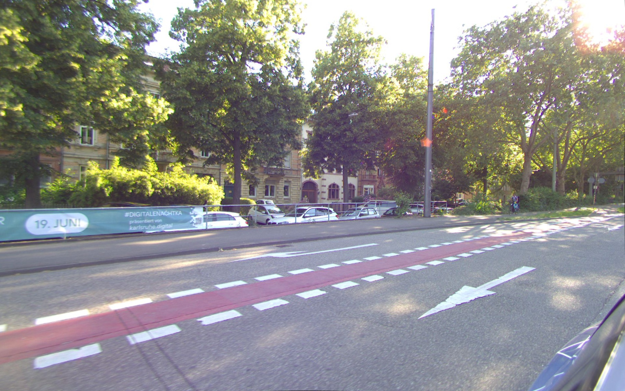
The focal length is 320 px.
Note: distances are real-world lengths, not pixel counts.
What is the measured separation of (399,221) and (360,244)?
7.10 meters

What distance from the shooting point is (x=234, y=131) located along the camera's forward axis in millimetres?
21811

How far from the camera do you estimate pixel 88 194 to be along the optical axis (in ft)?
68.7

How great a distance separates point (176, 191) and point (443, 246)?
21.0m

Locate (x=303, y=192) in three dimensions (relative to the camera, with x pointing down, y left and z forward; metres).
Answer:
(0.09, 0.70, 43.15)

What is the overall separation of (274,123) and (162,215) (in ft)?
35.7

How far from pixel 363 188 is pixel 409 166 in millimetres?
16461

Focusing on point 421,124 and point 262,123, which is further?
point 421,124

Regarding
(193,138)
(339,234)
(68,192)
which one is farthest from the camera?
(68,192)

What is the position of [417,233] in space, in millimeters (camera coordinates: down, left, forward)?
(1512, -4170, 12343)

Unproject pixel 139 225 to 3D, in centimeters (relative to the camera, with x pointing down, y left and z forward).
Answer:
(99, 517, 987)

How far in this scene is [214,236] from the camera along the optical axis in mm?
9930

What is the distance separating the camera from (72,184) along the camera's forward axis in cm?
2170

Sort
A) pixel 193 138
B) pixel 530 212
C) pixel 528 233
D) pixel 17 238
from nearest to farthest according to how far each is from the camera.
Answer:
1. pixel 17 238
2. pixel 528 233
3. pixel 193 138
4. pixel 530 212

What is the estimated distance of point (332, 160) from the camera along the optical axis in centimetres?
3239

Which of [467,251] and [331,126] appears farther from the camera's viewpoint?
[331,126]

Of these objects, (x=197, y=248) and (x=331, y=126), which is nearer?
(x=197, y=248)

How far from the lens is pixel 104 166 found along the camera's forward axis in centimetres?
2767

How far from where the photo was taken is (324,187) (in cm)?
4491

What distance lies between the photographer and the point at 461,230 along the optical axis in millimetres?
13466

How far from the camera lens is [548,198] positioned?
102 feet

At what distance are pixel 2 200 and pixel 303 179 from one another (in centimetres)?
2908

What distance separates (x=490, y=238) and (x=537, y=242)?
1302 millimetres
